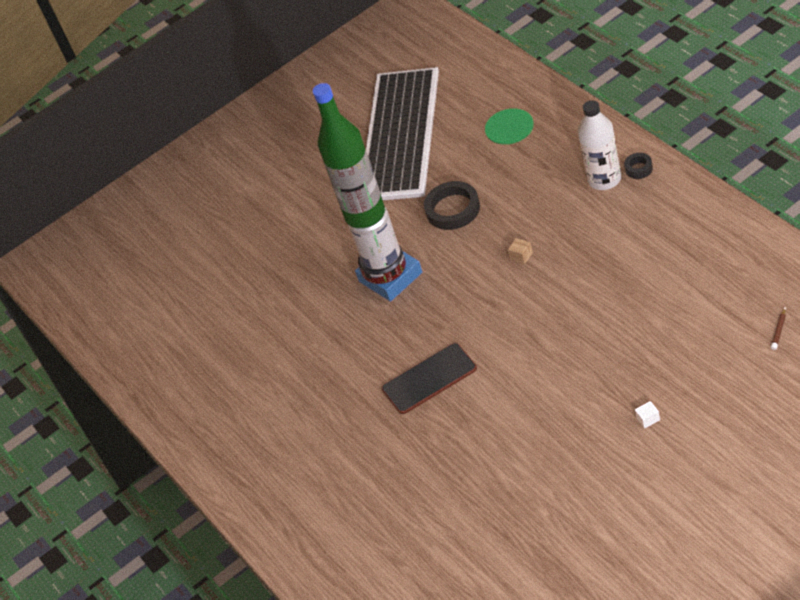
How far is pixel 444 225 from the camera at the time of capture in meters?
3.111

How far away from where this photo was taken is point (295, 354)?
3003mm

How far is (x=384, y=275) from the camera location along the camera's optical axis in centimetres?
299.9

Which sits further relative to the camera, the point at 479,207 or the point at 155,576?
the point at 155,576

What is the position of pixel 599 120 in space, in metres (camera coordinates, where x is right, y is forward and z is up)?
(0.362, 2.988, 0.326)

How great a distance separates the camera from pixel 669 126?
4312 millimetres

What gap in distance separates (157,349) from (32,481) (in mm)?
1086

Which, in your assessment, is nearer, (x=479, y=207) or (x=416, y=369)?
(x=416, y=369)

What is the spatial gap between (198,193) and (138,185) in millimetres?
144

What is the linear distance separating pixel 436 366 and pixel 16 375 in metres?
1.723

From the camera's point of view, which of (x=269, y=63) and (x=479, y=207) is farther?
(x=269, y=63)

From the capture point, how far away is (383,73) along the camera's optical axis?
3431 millimetres

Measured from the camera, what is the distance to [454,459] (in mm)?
2772

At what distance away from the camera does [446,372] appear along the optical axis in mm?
2886

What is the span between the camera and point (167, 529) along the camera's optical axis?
12.569ft

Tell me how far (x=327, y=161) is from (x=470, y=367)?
438 millimetres

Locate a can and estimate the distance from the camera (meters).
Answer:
[377,244], 2.946 meters

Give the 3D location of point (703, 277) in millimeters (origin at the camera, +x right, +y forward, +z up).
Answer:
(535, 2905, 40)
